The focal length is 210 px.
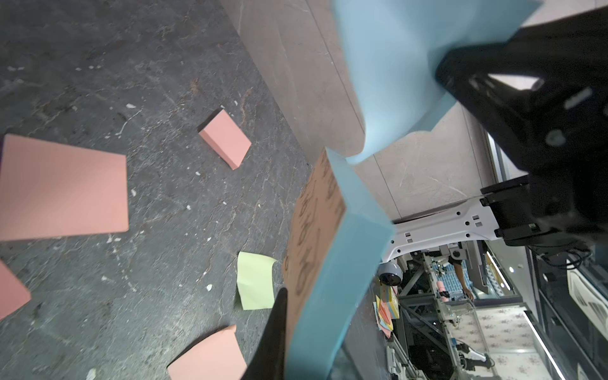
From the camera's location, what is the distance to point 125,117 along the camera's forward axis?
0.243 metres

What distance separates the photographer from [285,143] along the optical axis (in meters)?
0.570

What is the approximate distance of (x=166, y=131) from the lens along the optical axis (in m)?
0.280

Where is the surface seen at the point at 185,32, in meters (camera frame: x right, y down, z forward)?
(-0.209, -0.246, 0.376)

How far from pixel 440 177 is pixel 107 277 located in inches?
30.77

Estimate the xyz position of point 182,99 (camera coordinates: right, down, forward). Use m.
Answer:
(-0.182, -0.115, 0.321)

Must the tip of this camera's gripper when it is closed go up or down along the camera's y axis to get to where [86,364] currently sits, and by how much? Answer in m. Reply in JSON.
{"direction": "down", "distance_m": 0.079}

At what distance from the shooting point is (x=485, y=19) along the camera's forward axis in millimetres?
81

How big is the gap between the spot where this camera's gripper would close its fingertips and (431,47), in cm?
12.2

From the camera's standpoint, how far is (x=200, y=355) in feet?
0.740

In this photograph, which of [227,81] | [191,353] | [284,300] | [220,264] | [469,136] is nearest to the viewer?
[284,300]

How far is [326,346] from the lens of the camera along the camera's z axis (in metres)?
0.055

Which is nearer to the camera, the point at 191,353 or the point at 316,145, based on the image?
the point at 191,353

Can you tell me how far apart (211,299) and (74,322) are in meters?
0.120

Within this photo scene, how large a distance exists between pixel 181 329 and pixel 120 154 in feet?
0.607

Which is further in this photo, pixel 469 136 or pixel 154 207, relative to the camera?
pixel 469 136

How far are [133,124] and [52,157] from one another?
82 millimetres

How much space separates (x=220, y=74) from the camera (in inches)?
16.76

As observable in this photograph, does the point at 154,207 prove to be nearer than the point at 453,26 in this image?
No

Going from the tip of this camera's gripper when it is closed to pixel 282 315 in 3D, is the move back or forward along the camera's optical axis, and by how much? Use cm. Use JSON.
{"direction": "back", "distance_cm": 1.8}

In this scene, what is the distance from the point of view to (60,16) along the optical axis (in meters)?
0.220

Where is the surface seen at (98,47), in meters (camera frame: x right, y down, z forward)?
(-0.234, -0.143, 0.242)

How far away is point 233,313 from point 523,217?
0.419 m

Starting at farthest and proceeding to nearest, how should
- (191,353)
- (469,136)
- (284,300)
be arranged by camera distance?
(469,136) > (191,353) > (284,300)

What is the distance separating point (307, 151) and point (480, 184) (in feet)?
1.785

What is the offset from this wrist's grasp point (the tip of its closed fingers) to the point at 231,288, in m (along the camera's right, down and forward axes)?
(-0.098, 0.085, 0.192)

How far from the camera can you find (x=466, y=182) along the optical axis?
0.661 m
